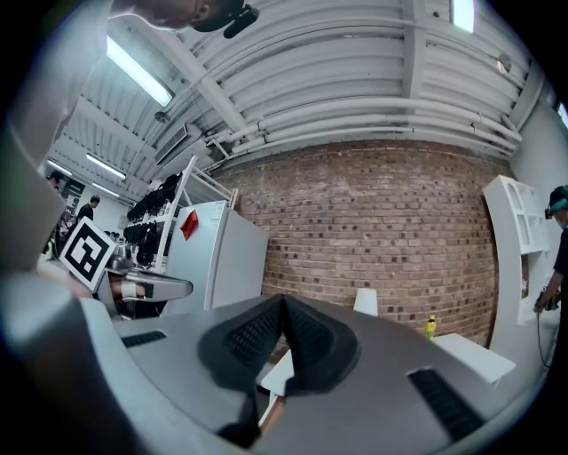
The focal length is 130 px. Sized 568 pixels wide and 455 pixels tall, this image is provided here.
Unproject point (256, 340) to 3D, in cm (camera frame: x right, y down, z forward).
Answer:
(-1.9, 7.2, 7.1)

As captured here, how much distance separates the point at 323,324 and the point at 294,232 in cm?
107.5

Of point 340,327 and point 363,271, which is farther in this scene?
point 363,271

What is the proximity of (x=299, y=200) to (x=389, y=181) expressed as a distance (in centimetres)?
82.3

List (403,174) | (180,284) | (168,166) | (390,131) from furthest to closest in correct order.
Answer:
(168,166), (390,131), (403,174), (180,284)

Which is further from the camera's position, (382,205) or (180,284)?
(382,205)

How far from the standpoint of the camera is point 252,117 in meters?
1.417

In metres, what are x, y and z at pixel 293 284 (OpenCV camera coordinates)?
(0.060, 0.438, 1.005)

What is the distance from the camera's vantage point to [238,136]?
127.5 cm

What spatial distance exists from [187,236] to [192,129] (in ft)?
5.448

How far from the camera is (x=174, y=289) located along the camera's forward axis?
0.483 ft

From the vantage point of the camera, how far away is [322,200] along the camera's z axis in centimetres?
112.8

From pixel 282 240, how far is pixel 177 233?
32.08 inches

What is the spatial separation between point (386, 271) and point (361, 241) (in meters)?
0.283

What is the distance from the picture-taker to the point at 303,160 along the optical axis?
135.6 centimetres

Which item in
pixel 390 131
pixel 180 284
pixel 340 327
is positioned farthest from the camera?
pixel 390 131

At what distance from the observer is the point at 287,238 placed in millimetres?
1142

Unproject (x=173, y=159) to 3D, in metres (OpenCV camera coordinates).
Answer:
(-1.815, -1.125, 1.644)

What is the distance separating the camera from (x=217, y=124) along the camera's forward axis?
58.89 inches

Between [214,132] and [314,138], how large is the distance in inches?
59.08

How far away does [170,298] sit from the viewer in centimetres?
14.1

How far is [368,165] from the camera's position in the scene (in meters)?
1.068

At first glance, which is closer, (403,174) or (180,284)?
(180,284)
